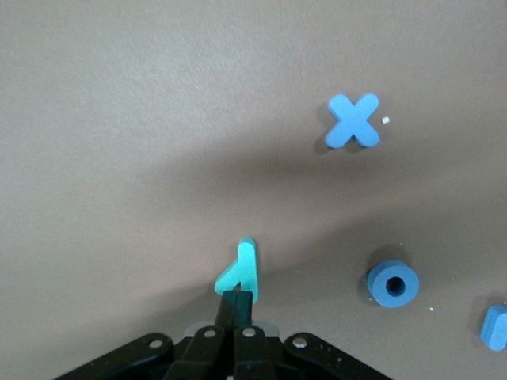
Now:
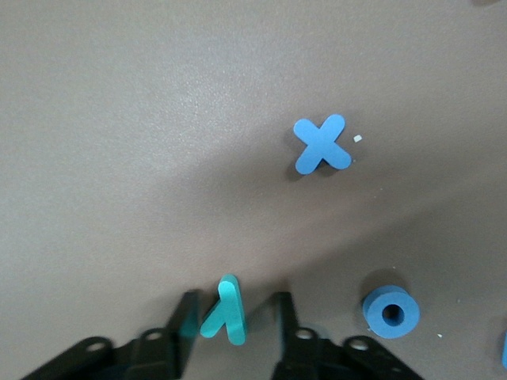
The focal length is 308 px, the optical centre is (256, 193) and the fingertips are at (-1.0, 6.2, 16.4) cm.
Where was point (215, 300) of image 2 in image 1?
[232, 260]
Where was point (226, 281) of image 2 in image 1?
[245, 243]
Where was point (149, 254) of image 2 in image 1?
[161, 221]
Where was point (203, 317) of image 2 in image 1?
[219, 276]
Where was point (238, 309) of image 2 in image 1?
[255, 270]
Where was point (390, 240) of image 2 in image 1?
[401, 218]
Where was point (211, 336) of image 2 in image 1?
[225, 294]
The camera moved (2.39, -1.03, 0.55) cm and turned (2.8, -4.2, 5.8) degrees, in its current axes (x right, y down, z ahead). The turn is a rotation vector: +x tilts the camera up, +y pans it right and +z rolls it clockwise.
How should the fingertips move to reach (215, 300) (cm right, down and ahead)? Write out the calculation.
Match in image 1: (232, 260)
Lens distortion: small
Corrected for the turn = (232, 260) rotated by (-2.8, 4.2, -5.8) degrees = (262, 277)
Parallax in x = 262 - 215 = 47 px
Pixels from centre = 262 - 256 = 6 px
Depth = (focal length × move right - pixels from centre × move ahead) / parallax = (308 × 2.39 - 6 × 0.55) / 47 = (736.12 - 3.3) / 47 = 732.82 / 47 = 15.6 cm
Right of the camera = (x - centre x) × depth / focal length = (215 - 256) × 15.6 / 308 = -2.1 cm
Down from the camera = (y - centre y) × depth / focal length = (300 - 193) × 15.6 / 308 = 5.4 cm
Offset = (right, down, depth) - fingertips = (-2.1, 5.4, 15.6) - (-1.0, 6.2, 16.4) = (-1.1, -0.8, -0.8) cm
If I closed now, would that point be between the fingertips? yes
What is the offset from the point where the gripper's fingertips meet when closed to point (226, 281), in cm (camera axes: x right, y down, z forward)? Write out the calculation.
Match in image 1: (245, 243)
Lens distortion: small
Corrected for the turn = (245, 243) rotated by (-2.8, 4.2, -5.8) degrees = (273, 258)
Parallax in x = 273 - 226 = 47 px
Pixels from centre = 273 - 256 = 17 px
Depth = (focal length × move right - pixels from centre × move ahead) / parallax = (308 × 2.39 - 17 × 0.55) / 47 = (736.12 - 9.35) / 47 = 726.77 / 47 = 15.5 cm
Right of the camera = (x - centre x) × depth / focal length = (226 - 256) × 15.5 / 308 = -1.5 cm
Down from the camera = (y - centre y) × depth / focal length = (281 - 193) × 15.5 / 308 = 4.4 cm
Offset = (right, down, depth) - fingertips = (-1.5, 4.4, 15.5) - (-1.0, 6.2, 16.4) = (-0.5, -1.8, -0.9) cm
If I closed now, would that point be between the fingertips? no
